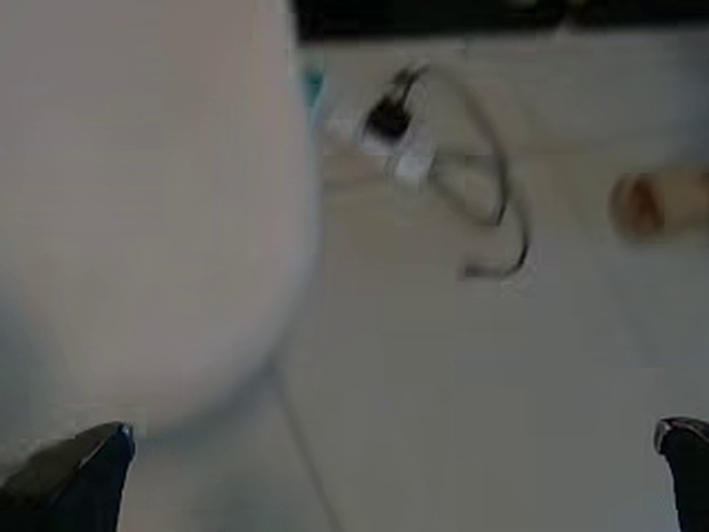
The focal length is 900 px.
Tell me how far into the scene pixel <269, 479> sits, measured from the camera.
Options: 265.4 centimeters | 90.1 centimeters | 52.5 centimeters | 154.6 centimeters
90.1 centimeters
Pixel <694, 437> is how far from the camera?
Options: 19.3 centimeters | 10.8 centimeters
10.8 centimeters
Tell me if pixel <668, 453> is nearer to the camera than 23 centimeters.
Options: No | Yes
Yes
Give the depth of pixel <107, 479> relative to the camera.
Options: 22.2 centimeters | 32.5 centimeters | 15.1 centimeters | 10.3 centimeters
10.3 centimeters
How far off is pixel <107, 479> from pixel <705, 504>?
Options: 3.9 centimeters | 7.0 centimeters | 2.2 centimeters | 12.4 centimeters
7.0 centimeters
What is the distance between the camera and pixel <705, 504>?
Options: 10.3 centimeters | 5.1 centimeters
10.3 centimeters
